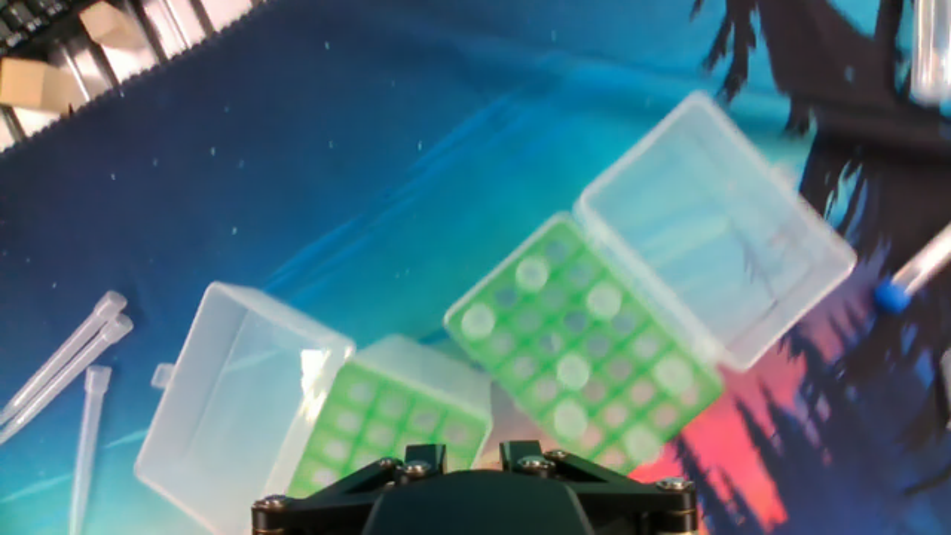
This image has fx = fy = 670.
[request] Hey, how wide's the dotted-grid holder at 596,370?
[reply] Approximately 8.2 centimetres.
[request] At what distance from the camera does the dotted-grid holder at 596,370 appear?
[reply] Approximately 34.4 centimetres.
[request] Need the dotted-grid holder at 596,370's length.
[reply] Approximately 12.1 centimetres.
